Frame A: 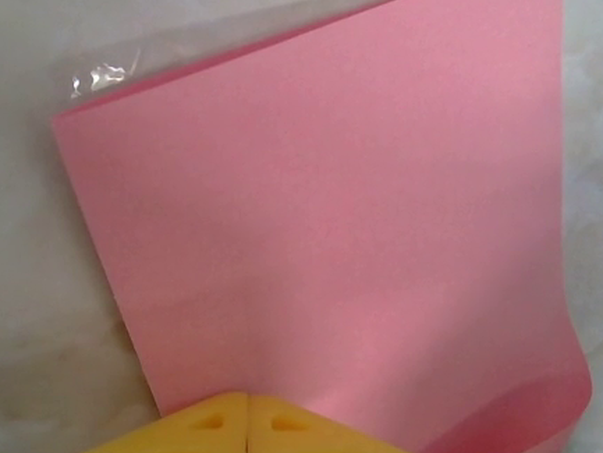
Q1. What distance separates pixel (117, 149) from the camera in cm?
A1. 6.9 centimeters

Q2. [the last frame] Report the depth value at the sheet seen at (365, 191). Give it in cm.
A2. 9.4 centimeters

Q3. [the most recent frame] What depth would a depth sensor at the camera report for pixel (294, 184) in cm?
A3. 8.6 centimeters

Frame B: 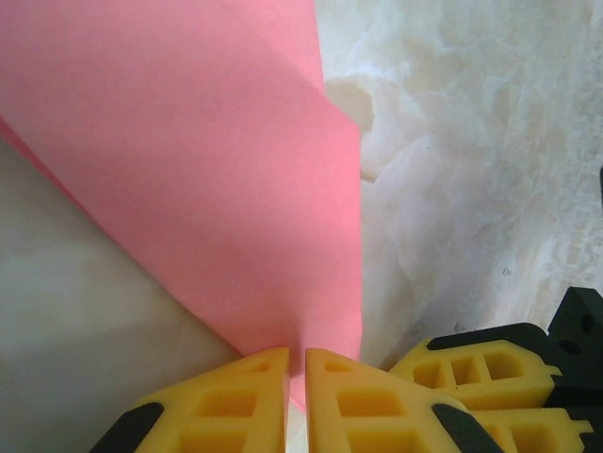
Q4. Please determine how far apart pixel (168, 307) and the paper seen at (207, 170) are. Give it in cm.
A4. 2.9 centimeters

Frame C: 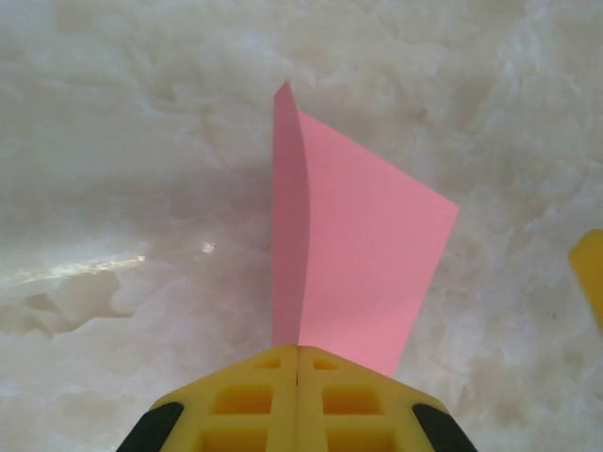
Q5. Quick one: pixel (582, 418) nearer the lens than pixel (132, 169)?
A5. Nope

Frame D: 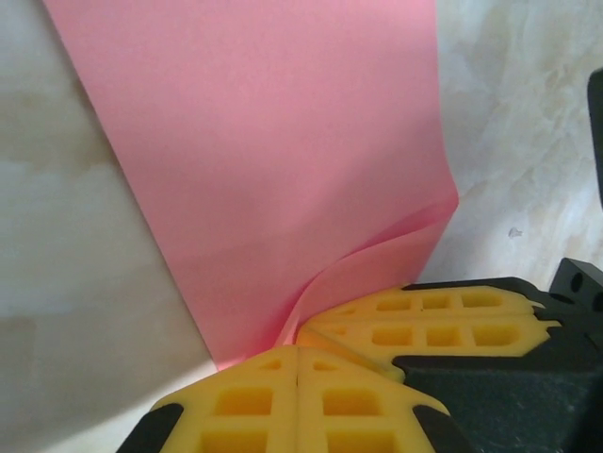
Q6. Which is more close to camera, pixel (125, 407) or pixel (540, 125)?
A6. Pixel (125, 407)

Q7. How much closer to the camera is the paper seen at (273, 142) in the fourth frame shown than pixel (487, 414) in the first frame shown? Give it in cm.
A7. 4.6 centimeters

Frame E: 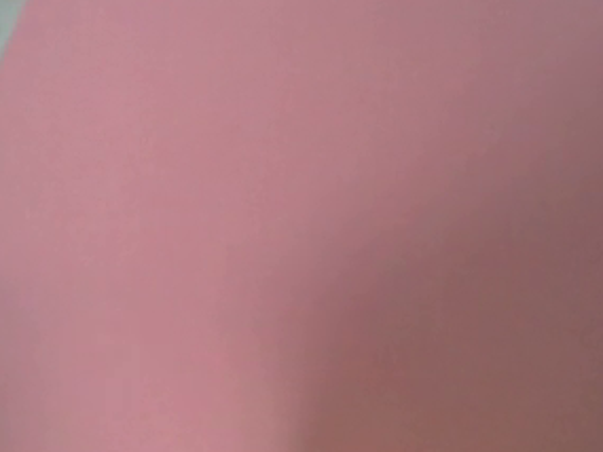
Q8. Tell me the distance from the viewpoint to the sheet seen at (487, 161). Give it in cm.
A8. 6.9 centimeters

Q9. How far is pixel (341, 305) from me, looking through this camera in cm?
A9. 8.2 centimeters

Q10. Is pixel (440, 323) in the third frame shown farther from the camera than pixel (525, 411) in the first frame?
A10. Yep

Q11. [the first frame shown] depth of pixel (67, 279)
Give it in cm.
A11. 7.1 centimeters

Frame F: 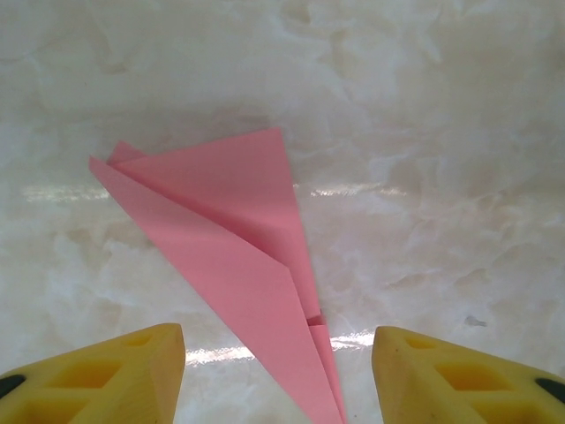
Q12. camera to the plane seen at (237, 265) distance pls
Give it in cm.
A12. 16.9 centimeters

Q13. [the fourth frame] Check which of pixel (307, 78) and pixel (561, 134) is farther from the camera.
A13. Pixel (561, 134)

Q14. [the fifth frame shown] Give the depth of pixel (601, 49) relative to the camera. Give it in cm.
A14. 6.2 centimeters

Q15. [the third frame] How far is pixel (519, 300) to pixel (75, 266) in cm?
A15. 27.6 centimeters

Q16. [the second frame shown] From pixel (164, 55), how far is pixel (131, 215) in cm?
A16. 2.8 centimeters

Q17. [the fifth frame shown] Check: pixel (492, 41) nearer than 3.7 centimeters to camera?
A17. Nope

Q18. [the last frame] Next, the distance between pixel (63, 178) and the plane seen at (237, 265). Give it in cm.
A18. 8.7 centimeters

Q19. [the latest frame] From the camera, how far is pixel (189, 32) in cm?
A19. 15.3 centimeters

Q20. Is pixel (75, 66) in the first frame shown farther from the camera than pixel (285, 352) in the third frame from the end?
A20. Nope

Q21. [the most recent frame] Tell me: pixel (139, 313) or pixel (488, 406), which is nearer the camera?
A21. Pixel (488, 406)

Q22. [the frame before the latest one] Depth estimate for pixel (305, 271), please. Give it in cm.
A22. 8.4 centimeters

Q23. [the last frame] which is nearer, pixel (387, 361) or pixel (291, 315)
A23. Pixel (387, 361)

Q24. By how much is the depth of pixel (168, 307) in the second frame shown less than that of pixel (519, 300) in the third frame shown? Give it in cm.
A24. 18.3 centimeters

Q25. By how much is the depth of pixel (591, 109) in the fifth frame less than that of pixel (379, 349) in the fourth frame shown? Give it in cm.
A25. 2.1 centimeters

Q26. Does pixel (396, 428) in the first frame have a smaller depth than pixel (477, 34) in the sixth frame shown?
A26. Yep

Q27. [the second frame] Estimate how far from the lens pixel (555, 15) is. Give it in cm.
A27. 17.6 centimeters

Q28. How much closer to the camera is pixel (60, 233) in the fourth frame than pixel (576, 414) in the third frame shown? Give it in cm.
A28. 20.4 centimeters

